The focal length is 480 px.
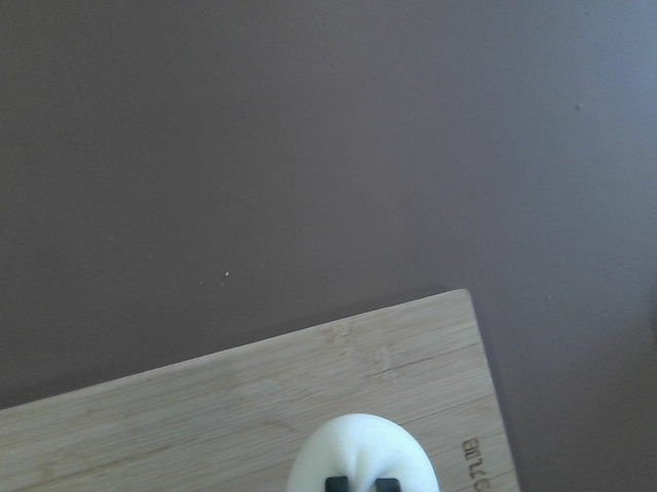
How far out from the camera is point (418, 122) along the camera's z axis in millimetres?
328

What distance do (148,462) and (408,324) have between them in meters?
0.160

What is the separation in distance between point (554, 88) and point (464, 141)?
9.0cm

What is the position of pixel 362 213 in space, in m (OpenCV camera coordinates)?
(0.022, -0.023, 0.309)

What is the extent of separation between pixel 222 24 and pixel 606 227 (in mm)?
302

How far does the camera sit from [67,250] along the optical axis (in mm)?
269

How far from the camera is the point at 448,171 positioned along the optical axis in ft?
1.071

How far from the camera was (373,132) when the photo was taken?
320 mm

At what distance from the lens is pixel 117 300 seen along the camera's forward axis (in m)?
0.270

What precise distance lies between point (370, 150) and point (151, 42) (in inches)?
6.05

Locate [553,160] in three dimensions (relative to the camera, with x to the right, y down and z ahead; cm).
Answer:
(16.3, -6.4, 34.5)

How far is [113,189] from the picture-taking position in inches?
11.00

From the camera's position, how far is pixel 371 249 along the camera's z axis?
30.6cm

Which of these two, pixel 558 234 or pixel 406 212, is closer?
pixel 406 212

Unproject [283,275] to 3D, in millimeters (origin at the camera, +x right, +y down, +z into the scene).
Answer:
(-28, 16, 292)

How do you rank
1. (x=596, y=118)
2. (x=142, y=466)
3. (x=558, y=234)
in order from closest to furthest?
(x=142, y=466)
(x=558, y=234)
(x=596, y=118)

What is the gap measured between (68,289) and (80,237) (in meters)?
0.030

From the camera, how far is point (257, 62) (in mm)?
311

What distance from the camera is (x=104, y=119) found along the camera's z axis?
28.5cm

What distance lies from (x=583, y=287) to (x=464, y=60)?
0.182m

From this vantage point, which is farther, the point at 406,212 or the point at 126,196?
the point at 406,212

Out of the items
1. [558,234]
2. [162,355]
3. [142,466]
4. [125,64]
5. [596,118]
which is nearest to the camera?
[142,466]

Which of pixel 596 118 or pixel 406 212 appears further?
pixel 596 118
